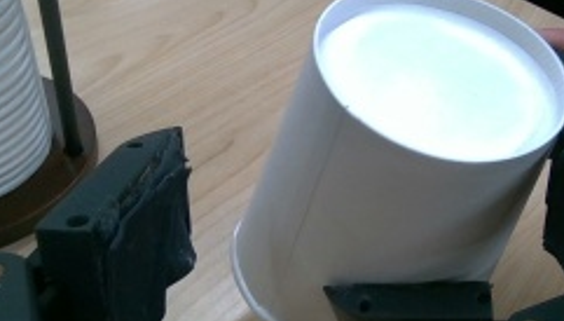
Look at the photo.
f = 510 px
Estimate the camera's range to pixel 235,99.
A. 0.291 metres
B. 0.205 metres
A
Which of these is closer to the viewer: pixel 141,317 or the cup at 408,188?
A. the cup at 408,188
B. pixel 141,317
B
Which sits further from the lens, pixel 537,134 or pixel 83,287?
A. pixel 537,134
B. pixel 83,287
A
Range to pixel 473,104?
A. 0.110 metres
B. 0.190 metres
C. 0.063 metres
A
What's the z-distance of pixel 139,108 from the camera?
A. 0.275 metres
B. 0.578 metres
A
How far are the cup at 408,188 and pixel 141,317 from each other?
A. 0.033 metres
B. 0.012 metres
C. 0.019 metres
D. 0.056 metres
D
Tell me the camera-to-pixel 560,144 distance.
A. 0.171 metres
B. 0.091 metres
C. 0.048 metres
B
